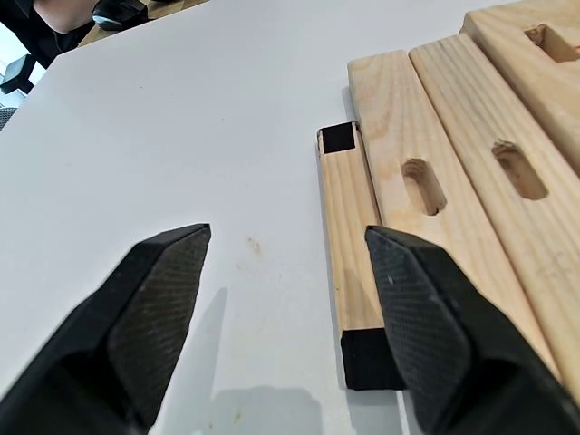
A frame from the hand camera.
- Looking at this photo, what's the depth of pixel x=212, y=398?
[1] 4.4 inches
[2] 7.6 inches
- [1]
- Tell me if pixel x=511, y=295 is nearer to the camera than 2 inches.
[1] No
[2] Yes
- [1]
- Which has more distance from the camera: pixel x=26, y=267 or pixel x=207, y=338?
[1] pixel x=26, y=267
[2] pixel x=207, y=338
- [1]
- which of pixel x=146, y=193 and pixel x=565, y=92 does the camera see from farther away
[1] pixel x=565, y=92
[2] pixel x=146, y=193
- [2]
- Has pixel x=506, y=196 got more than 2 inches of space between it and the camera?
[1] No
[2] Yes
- [2]
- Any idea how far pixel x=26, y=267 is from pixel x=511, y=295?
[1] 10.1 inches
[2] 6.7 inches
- [1]
